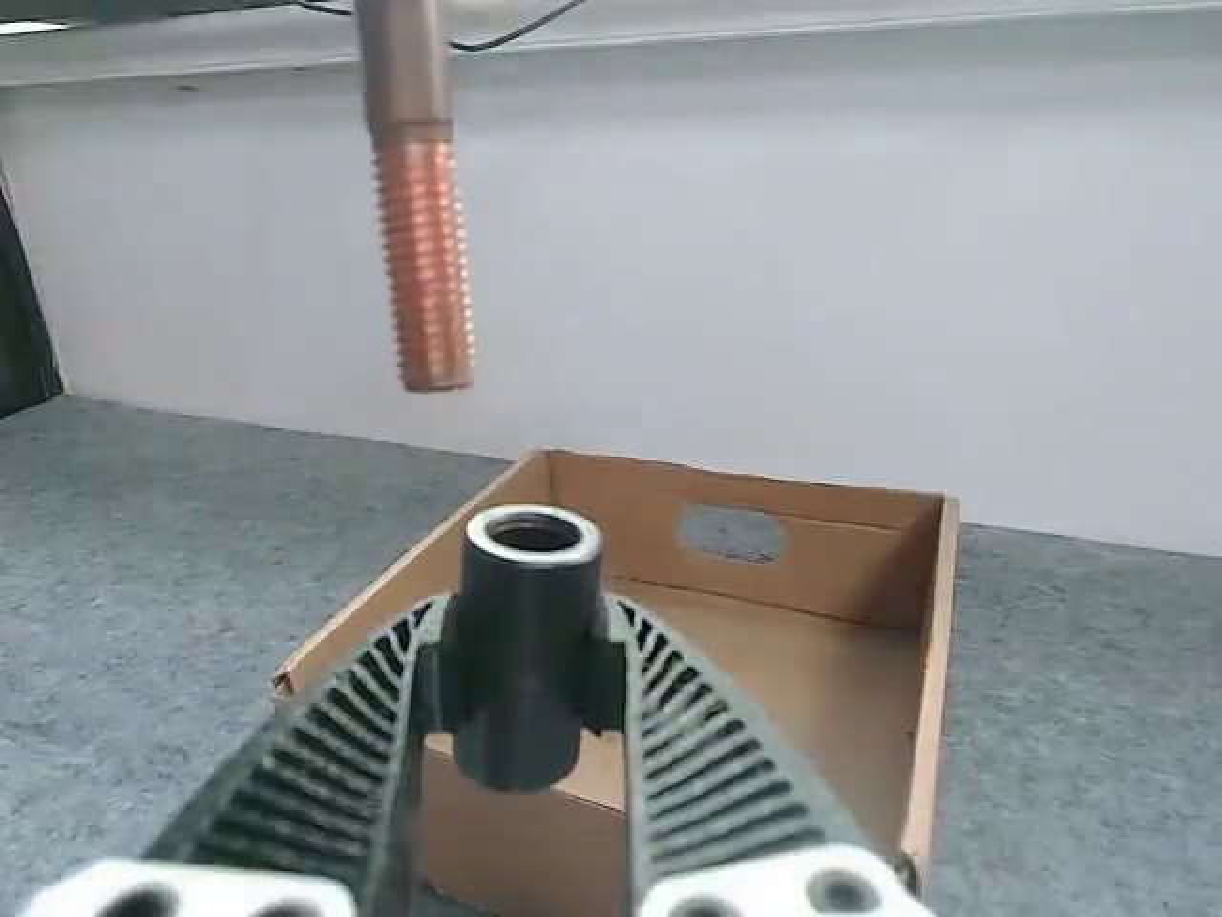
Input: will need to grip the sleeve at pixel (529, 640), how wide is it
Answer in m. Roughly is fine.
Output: 0.02 m.
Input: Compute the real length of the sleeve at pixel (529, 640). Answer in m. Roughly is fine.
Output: 0.04 m.
